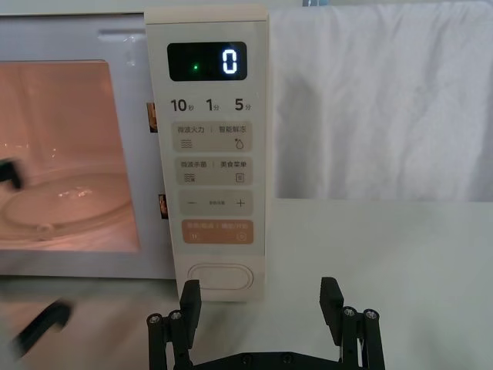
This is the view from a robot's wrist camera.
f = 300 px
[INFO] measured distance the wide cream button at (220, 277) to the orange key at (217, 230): 5 centimeters
